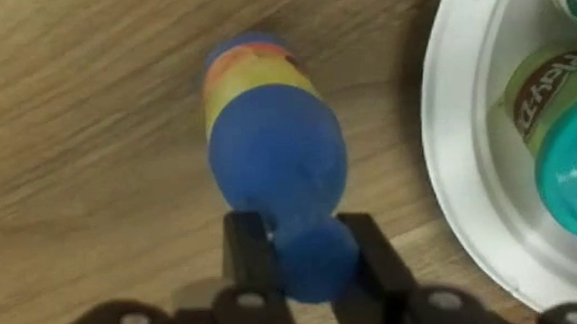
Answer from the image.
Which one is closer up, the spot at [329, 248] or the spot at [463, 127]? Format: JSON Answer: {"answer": "spot at [329, 248]"}
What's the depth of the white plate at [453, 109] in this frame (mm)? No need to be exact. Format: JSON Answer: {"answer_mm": 269}
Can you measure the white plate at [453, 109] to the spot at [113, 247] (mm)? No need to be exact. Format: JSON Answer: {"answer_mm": 130}
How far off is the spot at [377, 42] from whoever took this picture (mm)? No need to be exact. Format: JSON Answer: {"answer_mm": 275}
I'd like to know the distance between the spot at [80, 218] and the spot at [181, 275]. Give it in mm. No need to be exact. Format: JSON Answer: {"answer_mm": 46}
